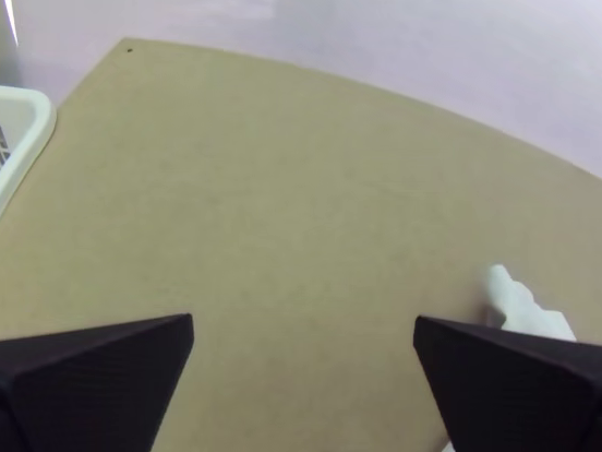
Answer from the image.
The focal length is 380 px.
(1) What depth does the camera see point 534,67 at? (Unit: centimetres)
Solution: Roughly 41.3cm
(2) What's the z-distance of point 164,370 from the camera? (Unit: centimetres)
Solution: Roughly 8.7cm
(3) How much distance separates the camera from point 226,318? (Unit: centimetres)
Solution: Roughly 22.5cm
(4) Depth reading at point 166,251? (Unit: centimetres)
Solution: Roughly 24.2cm
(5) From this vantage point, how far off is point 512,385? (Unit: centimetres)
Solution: Roughly 6.1cm
